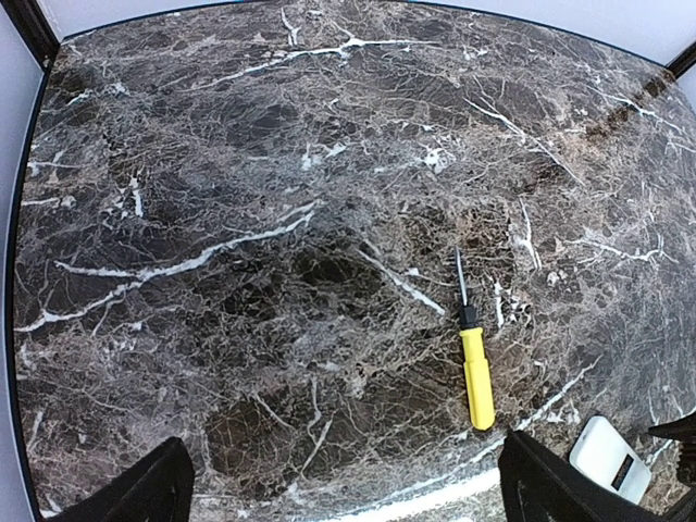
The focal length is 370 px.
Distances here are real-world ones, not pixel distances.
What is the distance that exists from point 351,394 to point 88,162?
305mm

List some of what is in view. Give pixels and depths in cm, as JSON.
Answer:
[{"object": "remote", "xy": [611, 457], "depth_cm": 25.7}]

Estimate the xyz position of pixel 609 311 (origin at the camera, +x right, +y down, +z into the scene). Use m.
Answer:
(0.281, 0.051, 0.316)

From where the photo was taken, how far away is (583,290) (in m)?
0.317

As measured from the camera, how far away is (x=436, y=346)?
0.282 metres

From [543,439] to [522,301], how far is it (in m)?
0.128

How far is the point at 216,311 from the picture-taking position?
266mm

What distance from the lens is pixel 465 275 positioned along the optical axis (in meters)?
0.302

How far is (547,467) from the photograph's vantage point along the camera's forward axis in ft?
0.222

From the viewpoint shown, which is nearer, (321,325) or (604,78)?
(321,325)

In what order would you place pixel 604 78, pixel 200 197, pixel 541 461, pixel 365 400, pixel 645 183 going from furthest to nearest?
1. pixel 604 78
2. pixel 645 183
3. pixel 200 197
4. pixel 365 400
5. pixel 541 461

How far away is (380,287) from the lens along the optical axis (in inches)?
11.35

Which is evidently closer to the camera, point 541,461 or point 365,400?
point 541,461

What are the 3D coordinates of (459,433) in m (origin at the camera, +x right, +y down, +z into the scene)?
(0.095, 0.135, 0.265)

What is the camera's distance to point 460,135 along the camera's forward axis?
1.120ft

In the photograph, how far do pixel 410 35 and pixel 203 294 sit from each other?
1.174ft

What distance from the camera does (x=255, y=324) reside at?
0.268 m

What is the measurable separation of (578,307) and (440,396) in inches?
6.66
